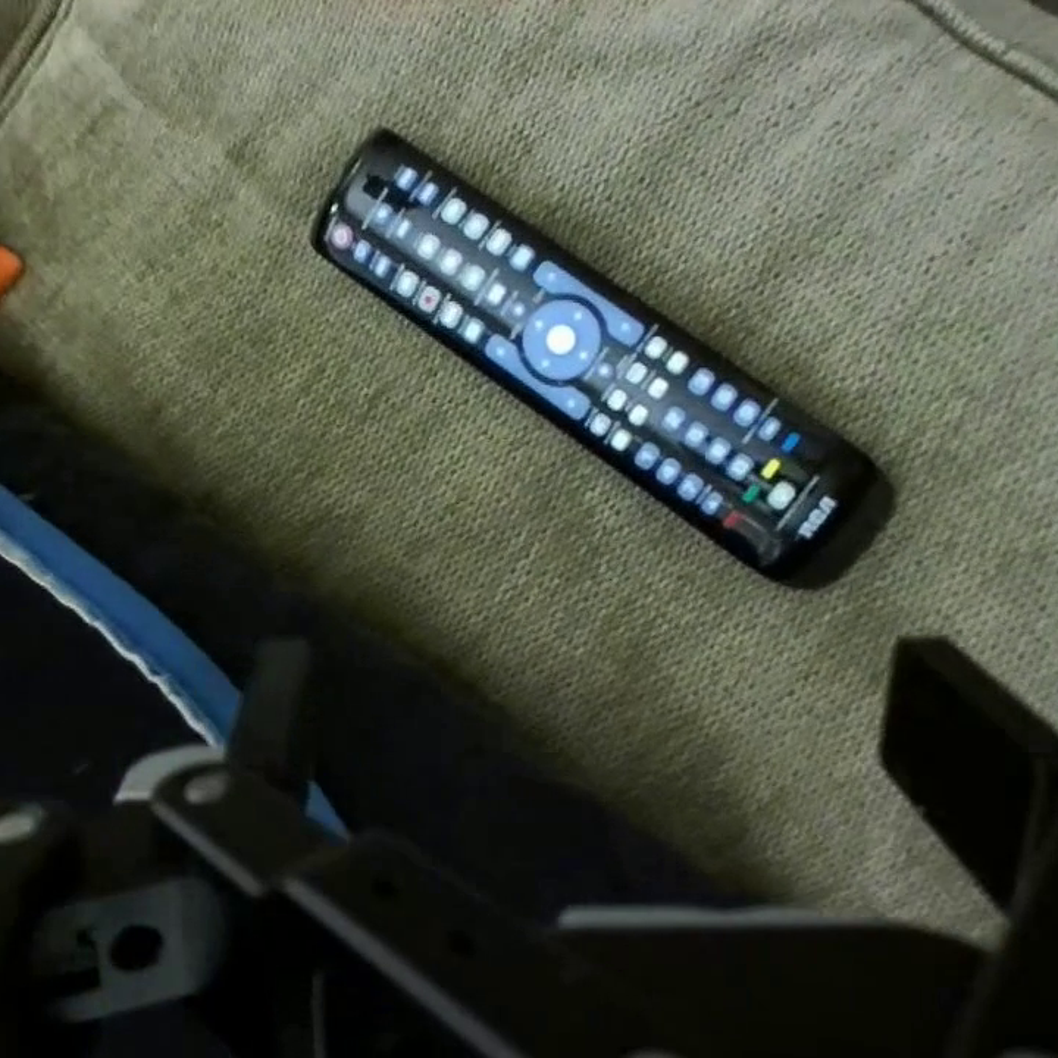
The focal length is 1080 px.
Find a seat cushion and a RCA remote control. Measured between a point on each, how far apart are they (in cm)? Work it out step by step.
Seat cushion: at (997, 293), depth ≈ 32.0 cm
RCA remote control: at (603, 357), depth ≈ 33.0 cm
Offset in the image plane ≈ 11.6 cm
Depth offset = 33.0 - 32.0 = 1.0 cm
Straight-line distance = sqrt(offset in the image plane^2 + depth offset^2) = sqrt(11.6^2 + 1.0^2) = 11.6 cm
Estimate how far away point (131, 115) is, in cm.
40.9
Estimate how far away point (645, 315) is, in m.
0.33
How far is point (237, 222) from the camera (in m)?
0.40
